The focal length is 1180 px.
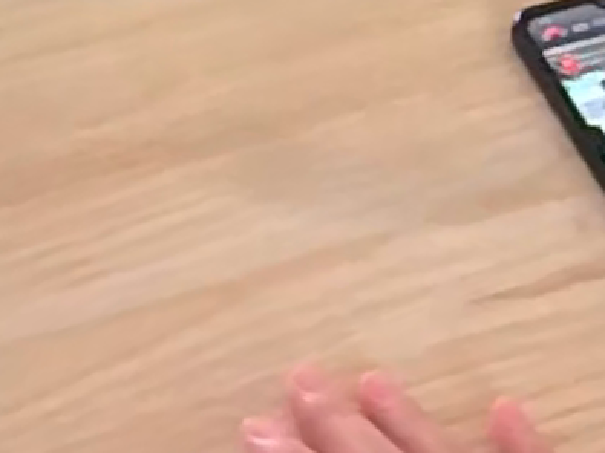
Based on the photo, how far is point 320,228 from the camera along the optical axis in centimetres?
38.1

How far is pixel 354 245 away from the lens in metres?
0.377

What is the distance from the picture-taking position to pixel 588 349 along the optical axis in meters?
0.365

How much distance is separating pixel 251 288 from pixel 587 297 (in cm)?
10.5

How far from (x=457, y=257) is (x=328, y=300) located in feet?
0.149

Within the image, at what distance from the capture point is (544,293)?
37.4 centimetres

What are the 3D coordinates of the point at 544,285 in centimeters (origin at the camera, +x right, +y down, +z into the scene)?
(7.6, 1.8, 37.5)

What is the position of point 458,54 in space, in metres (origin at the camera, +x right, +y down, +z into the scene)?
(0.056, -0.062, 0.418)

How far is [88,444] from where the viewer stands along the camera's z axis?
339 millimetres

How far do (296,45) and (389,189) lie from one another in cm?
6.9

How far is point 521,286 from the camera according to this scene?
374 millimetres

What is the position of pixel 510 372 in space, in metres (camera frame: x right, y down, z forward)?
(0.062, 0.044, 0.360)

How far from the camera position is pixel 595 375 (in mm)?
361

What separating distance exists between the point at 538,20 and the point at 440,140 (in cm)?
6.0

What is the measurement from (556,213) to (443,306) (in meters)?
0.053

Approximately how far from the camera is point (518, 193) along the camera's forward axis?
39.1 cm

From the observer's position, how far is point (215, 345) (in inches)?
14.03
